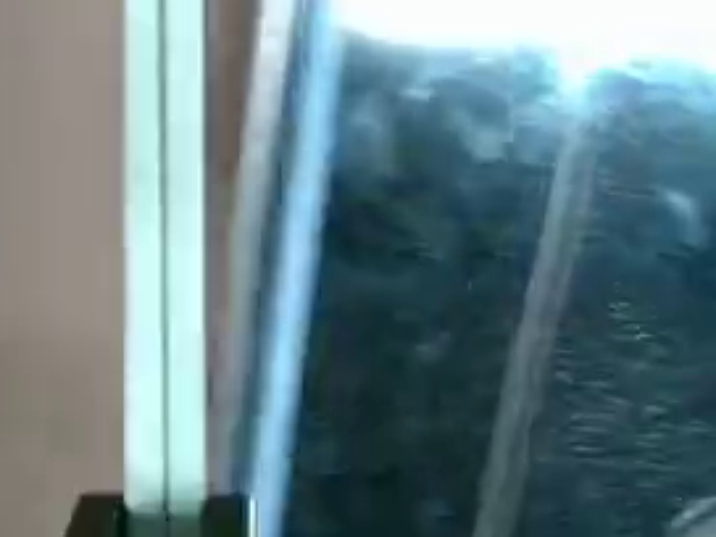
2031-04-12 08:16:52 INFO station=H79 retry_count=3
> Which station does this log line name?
The log line names station H79.
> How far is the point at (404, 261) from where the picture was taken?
239mm
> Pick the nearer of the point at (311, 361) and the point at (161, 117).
The point at (161, 117)
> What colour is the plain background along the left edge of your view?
It is a dull pinkish brown.
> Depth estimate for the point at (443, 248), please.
240mm
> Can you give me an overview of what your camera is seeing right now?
I see a blurry close-up of a dark, shiny, bluish area filling much of the right side, with a very bright glare along the top. On the left, two pale pieces sit side by side in front of a plain background, with black parts at their lower end.
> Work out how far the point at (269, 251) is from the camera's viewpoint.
232mm
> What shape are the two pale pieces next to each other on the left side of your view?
They are long, narrow and straight, like upright strips.
